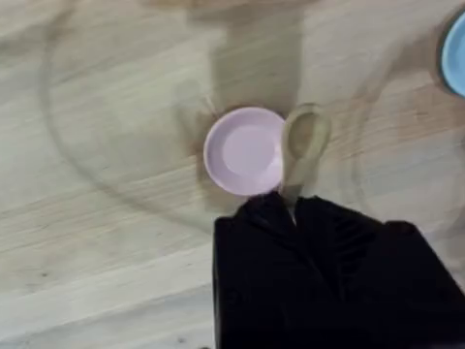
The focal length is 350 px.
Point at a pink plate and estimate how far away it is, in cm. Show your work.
Pixel: (244, 137)
Opposite edges: (242, 195), (244, 108)
Span in pixels = √((244 - 242)² + (195 - 108)²) = 87 px
Physical span ≈ 7.7 cm
Depth = focal length × physical span / span in pixels = 350 × 7.7 / 87 = 31.0 cm
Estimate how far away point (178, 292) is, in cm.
36.2
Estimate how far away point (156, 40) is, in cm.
27.8
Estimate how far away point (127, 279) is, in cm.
35.4
